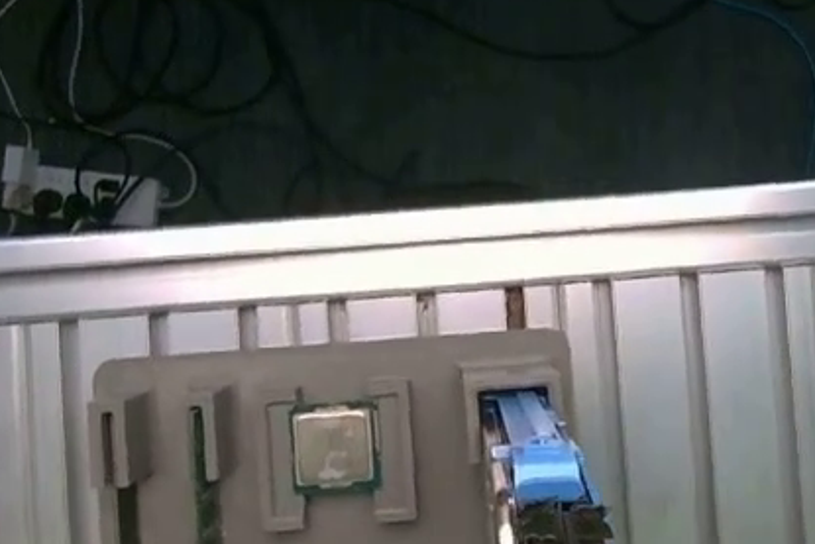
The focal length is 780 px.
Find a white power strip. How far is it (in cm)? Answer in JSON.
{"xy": [24, 177], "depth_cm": 113.0}
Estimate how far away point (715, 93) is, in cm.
119.4
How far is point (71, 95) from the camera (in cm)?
116.9
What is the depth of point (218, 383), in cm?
33.4
